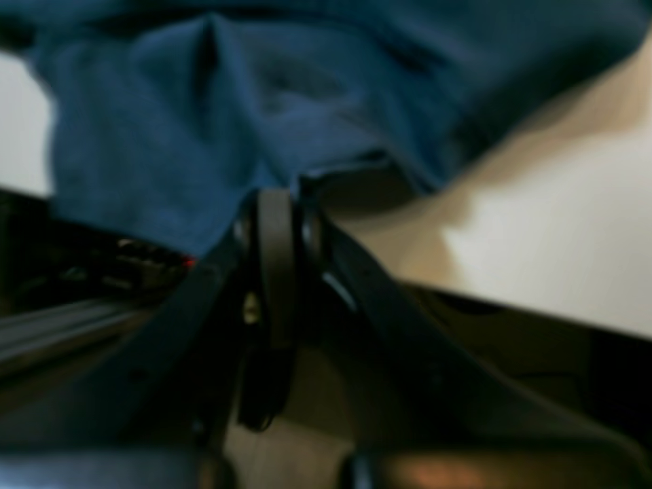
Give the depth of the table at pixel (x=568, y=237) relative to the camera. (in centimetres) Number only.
14.8
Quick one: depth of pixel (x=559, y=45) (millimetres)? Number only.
131
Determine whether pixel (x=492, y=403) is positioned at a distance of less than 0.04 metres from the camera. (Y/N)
N
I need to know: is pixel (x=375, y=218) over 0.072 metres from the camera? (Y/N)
Y
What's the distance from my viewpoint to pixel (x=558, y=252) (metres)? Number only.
0.149
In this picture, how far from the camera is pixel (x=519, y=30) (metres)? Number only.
0.132
